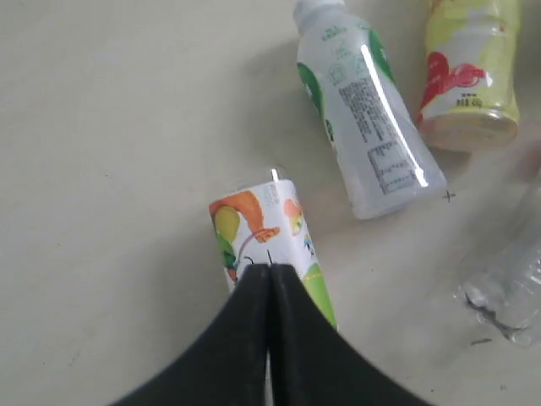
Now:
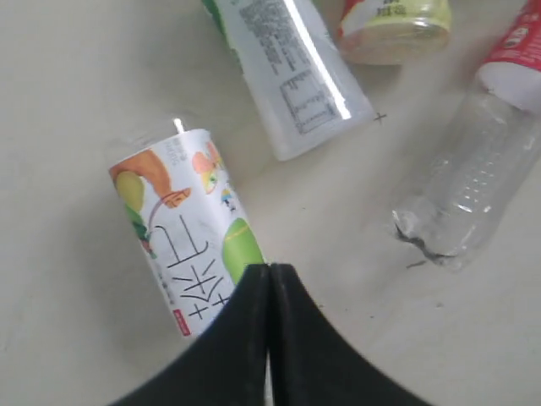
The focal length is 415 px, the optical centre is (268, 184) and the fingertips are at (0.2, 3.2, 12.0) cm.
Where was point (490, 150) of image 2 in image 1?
out of view
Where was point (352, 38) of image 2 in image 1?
[431, 122]
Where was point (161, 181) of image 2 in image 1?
[256, 218]
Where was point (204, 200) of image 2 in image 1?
[289, 240]
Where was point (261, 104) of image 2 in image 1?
[346, 168]
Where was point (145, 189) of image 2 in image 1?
[241, 224]
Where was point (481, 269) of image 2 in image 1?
out of view
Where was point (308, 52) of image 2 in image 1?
[394, 128]
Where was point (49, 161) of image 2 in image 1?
[149, 197]
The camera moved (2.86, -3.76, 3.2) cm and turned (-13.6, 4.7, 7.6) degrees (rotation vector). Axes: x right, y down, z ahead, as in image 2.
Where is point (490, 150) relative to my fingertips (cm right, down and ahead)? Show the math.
Same point in image 1: out of view, so can't triangulate
Estimated depth: about 28.0 cm
Right of the camera: about 14.8 cm
Down from the camera: about -2.2 cm
Offset = (right, down, depth) - fingertips = (14.8, -2.2, 28.0) - (0.2, 3.2, 12.0) = (14.6, -5.4, 16.0) cm
Between the fingers? no
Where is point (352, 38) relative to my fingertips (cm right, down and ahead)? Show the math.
Same point in image 1: (431, 122)
Lens distortion: small
With the camera's turn undone = (431, 122) rotated by (13.6, -4.7, -7.6) degrees = (386, -1)
Disparity in y = -1 - 38 = -39 px
Pixels from centre = -1 - 184 = -185 px
Depth = (focal length * move down - pixels from centre * move ahead) / disparity = (415 * (-3.76) - (-185) * 3.2) / (-39) = (-1560.4 - (-592)) / (-39) = -968.4 / (-39) = 24.8 cm
Right of the camera: about 4.9 cm
Down from the camera: about -8.6 cm
Offset = (right, down, depth) - fingertips = (4.9, -8.6, 24.8) - (0.2, 3.2, 12.0) = (4.7, -11.8, 12.8) cm
Between the fingers? no
